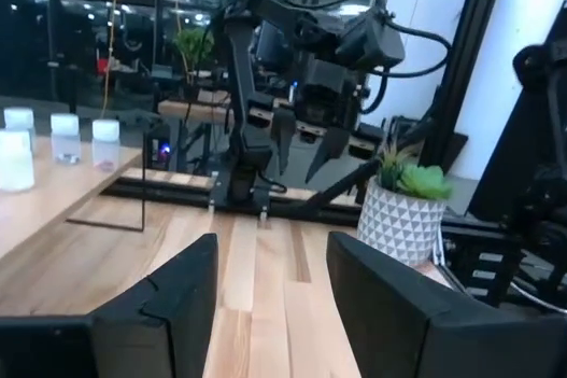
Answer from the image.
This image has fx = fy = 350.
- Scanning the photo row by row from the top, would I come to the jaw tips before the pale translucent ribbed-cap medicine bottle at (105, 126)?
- No.
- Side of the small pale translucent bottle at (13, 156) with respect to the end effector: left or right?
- Left.
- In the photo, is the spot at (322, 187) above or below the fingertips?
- Above.
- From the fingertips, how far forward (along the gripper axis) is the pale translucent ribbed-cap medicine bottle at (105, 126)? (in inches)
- 13.5 inches.
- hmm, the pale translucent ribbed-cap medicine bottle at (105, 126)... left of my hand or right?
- Left.
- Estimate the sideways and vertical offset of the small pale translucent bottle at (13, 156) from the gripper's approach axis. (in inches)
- Left 9.4 inches and down 1.3 inches.
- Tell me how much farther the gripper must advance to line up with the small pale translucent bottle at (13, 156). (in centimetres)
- 24.1 centimetres.
